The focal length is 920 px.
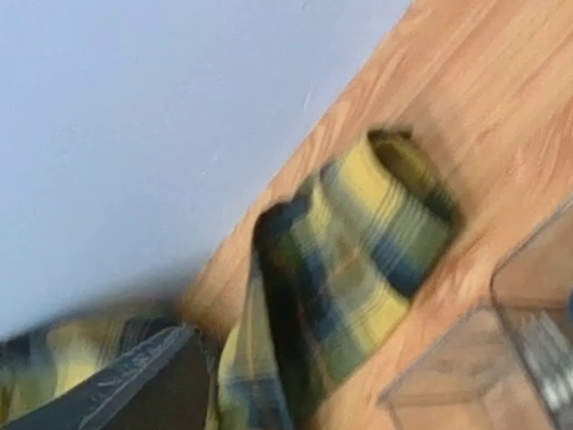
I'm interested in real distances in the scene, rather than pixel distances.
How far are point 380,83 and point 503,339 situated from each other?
0.199 m

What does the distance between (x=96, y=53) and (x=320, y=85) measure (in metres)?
0.139

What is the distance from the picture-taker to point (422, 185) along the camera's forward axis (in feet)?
1.632

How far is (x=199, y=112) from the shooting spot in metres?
0.553

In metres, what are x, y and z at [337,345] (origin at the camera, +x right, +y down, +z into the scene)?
(0.032, 0.077, 0.544)

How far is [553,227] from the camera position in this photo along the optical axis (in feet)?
1.265

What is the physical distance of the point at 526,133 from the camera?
17.83 inches

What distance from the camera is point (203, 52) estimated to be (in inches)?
20.31

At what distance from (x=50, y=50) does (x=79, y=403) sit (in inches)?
15.48

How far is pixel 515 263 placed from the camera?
0.383m

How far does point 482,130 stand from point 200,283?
278mm

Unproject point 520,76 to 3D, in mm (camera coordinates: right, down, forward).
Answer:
(120, -70, 460)

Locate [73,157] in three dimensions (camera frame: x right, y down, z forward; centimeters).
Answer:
(-11.9, -3.2, 55.0)

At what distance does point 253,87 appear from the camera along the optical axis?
54.8 cm

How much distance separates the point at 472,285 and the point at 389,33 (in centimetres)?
16.5

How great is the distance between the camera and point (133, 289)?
0.677 meters

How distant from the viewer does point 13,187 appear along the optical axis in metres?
0.555
